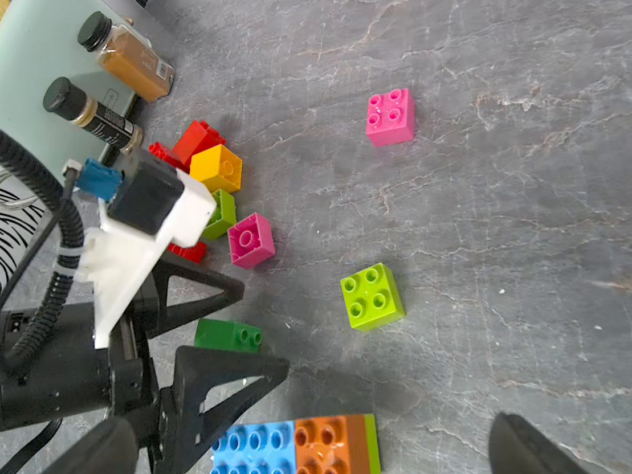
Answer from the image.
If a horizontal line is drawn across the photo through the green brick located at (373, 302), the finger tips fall below it.
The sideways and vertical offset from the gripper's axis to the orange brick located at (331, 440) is 0.9 centimetres to the right and 9.6 centimetres down.
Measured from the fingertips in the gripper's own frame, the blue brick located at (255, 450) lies 3.3 centimetres to the left, 12.0 centimetres down and 7.7 centimetres forward.
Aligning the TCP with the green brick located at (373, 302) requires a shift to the right.
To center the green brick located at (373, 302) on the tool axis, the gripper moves 3.7 centimetres to the right and 6.3 centimetres down.
